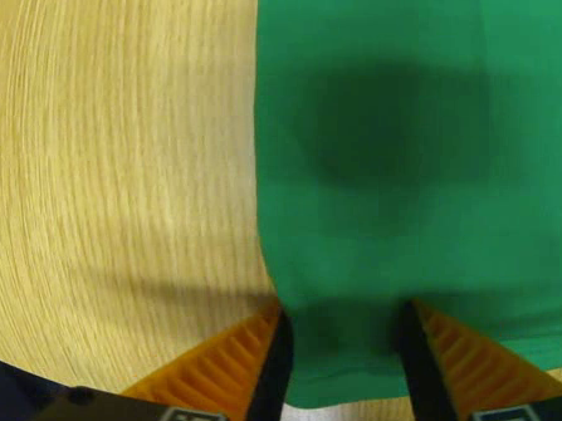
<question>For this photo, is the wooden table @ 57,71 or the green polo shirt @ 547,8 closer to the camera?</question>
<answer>the green polo shirt</answer>
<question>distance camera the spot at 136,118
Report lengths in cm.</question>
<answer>approximately 13.5 cm</answer>
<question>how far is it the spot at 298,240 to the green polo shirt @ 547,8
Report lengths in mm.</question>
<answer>approximately 132 mm</answer>
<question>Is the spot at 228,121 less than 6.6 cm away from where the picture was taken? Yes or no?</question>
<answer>no</answer>
